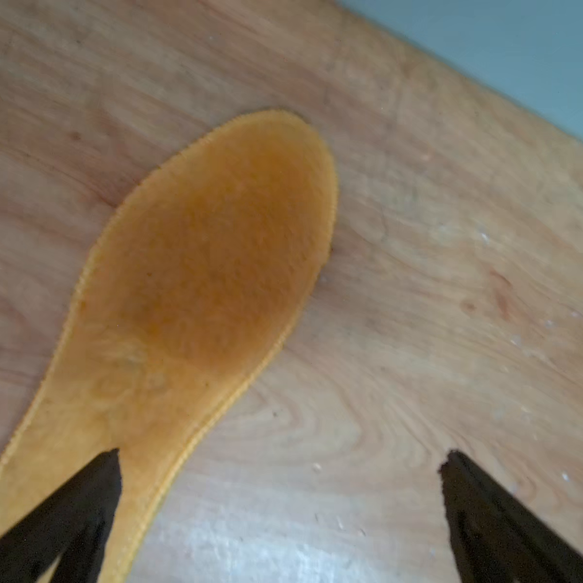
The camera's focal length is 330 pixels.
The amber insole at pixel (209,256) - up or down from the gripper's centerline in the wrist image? up
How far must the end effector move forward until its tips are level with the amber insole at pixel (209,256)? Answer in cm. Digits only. 6.4
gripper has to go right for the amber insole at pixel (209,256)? no
